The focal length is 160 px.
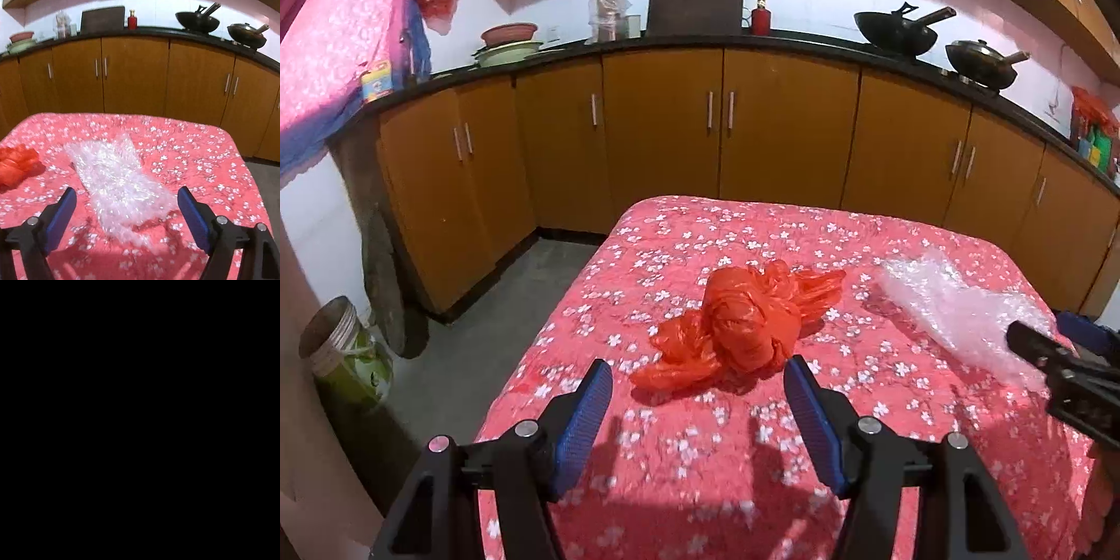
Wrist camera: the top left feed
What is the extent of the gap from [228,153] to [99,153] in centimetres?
24.0

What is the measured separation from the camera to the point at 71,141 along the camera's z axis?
274 millimetres

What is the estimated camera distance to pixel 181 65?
74.5 cm

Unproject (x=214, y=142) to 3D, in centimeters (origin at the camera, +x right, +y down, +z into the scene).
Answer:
(15.6, 0.3, 29.6)

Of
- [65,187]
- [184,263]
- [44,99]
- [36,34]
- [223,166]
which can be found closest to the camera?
[184,263]

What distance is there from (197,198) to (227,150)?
148 mm

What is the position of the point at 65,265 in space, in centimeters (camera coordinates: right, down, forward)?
(-7.3, 12.5, 10.2)

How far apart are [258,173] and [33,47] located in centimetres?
191.9

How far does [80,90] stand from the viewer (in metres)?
0.929

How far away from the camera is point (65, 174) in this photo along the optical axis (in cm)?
20.7

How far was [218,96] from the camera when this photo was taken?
0.797 meters

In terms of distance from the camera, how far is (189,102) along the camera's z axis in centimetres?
85.6

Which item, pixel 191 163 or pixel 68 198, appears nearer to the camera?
pixel 68 198

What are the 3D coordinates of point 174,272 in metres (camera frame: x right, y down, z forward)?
(0.038, 0.128, 0.107)

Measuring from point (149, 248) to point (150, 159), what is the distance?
141mm

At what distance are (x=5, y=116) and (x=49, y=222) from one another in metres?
1.277

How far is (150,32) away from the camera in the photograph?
67.0cm

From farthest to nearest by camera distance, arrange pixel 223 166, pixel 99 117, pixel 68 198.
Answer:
1. pixel 99 117
2. pixel 223 166
3. pixel 68 198

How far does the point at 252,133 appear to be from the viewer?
860 mm

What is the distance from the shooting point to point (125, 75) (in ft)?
2.737

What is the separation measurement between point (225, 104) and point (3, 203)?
1.024 meters

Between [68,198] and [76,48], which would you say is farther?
[76,48]
